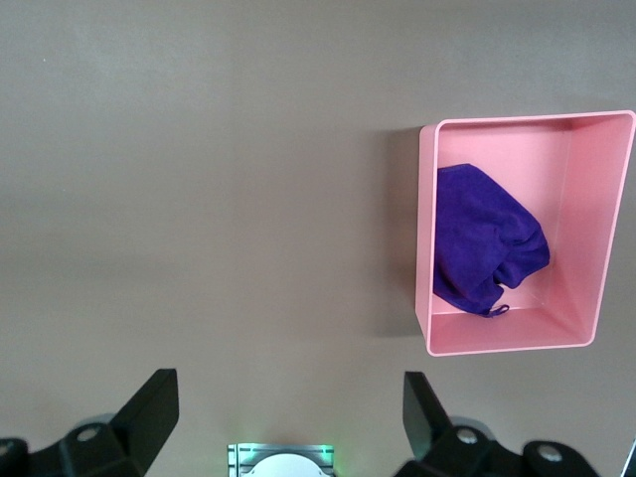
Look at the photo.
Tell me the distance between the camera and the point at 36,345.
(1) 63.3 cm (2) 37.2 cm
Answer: 1
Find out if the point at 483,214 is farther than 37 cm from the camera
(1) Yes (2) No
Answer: 1
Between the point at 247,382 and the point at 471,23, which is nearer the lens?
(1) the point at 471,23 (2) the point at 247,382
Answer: 1
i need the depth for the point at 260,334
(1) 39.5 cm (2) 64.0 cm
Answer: 2
